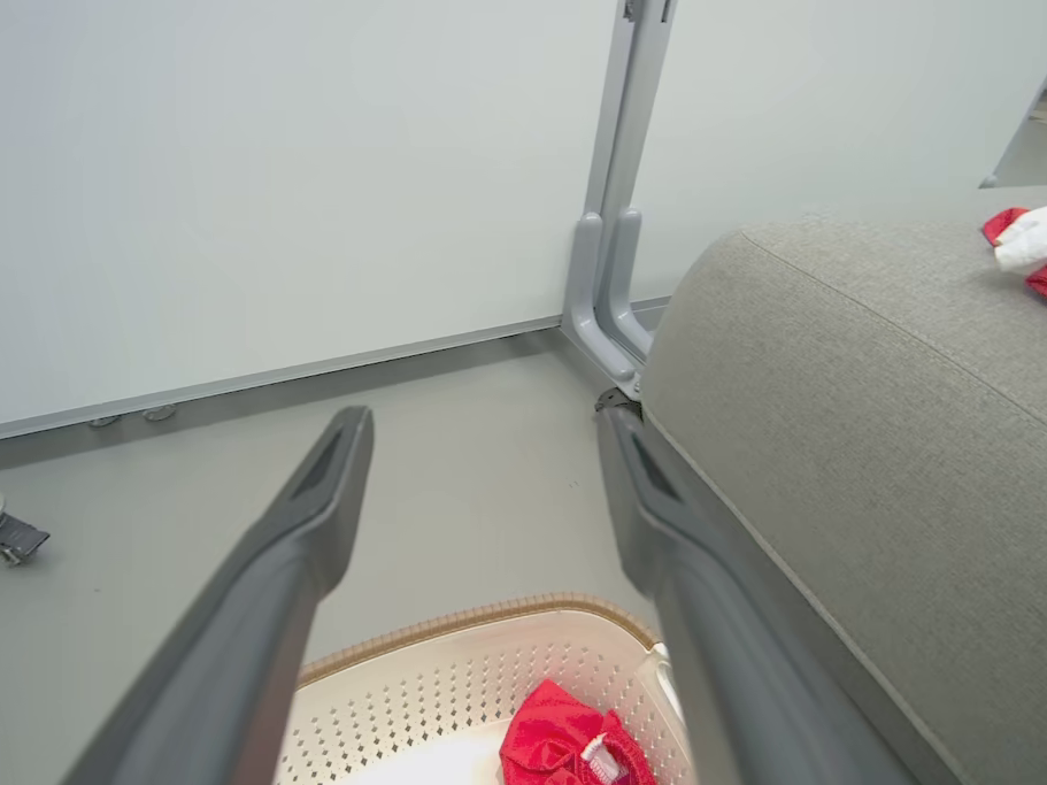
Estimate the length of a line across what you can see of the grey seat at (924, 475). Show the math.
Real span ≈ 43.9 cm
Endpoints: (924, 221), (924, 784)
Span in the image = 784 - 221 = 563 px
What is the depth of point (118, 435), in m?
0.71
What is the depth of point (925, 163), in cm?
98.8
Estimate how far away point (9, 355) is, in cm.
56.5
